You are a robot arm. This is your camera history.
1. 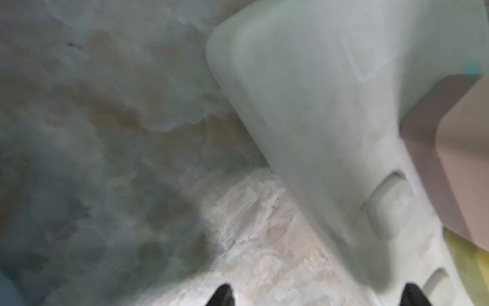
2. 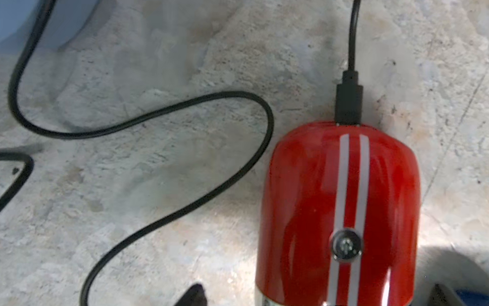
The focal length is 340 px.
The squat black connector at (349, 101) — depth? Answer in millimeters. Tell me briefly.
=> Approximately 111 mm.
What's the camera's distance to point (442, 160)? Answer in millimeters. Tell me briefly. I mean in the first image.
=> Close to 76 mm.
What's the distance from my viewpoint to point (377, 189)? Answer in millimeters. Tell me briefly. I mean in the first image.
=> 91 mm, roughly.
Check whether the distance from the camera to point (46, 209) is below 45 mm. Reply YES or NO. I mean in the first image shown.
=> NO.
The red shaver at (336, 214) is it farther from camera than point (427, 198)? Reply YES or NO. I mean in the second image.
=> NO.
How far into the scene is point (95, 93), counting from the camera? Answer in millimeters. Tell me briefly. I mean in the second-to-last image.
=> Depth: 91 mm.
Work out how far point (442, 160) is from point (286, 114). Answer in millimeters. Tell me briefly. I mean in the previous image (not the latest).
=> Roughly 40 mm in a straight line.
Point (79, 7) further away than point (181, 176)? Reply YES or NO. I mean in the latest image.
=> NO.
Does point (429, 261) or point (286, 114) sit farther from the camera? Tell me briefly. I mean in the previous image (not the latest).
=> Point (429, 261), I'd say.
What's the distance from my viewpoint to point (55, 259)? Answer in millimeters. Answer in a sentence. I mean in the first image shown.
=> The depth is 98 mm.
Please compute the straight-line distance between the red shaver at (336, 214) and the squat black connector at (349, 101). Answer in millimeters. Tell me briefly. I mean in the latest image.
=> ~36 mm
